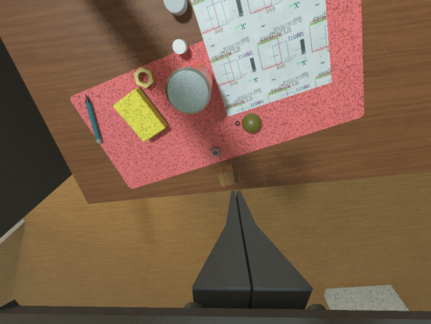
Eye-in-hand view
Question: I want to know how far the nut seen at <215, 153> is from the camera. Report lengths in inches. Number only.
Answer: 18.9

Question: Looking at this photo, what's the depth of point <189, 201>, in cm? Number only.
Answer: 161.8

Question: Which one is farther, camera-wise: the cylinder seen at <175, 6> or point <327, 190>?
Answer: point <327, 190>

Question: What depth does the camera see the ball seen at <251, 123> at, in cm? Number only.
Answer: 40.9

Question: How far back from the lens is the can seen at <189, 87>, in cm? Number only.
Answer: 29.9

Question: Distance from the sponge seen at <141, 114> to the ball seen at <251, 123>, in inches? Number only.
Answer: 8.5

